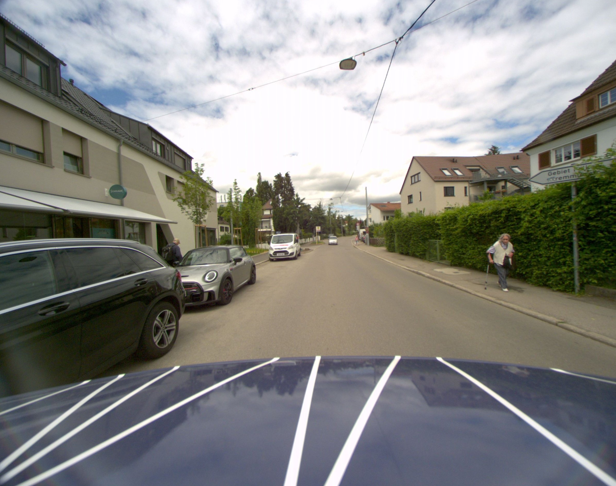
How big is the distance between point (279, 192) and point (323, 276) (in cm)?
3702

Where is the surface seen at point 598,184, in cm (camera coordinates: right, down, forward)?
(596, -119, 451)

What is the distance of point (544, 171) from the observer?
17048mm

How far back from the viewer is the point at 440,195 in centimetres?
2990

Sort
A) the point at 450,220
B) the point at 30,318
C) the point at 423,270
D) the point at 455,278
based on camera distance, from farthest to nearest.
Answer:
1. the point at 423,270
2. the point at 450,220
3. the point at 455,278
4. the point at 30,318

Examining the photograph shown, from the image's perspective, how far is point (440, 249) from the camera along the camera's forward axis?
12924 mm

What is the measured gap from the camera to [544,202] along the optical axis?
18.5 feet

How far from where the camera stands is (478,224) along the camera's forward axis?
8.03m

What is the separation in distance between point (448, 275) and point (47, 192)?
15.4 metres

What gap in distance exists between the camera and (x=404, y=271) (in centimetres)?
1099

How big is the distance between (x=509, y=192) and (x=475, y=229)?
103 feet

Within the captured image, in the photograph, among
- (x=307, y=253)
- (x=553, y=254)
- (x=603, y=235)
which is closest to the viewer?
(x=603, y=235)

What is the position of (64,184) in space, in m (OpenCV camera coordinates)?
(-9.70, -2.35, 9.89)

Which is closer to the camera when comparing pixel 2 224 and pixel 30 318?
pixel 30 318

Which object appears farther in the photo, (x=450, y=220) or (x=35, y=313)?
(x=450, y=220)

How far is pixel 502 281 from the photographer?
5900 mm

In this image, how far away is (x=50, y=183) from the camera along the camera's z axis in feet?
30.7

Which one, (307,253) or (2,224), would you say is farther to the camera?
(307,253)

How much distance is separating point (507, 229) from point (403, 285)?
11.4 feet

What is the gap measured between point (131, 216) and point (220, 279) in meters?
8.23

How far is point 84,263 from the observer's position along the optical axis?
2667 mm

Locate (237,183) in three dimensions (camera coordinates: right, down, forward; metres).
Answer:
(-6.12, -5.19, 20.93)

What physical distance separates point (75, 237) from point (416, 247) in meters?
17.4
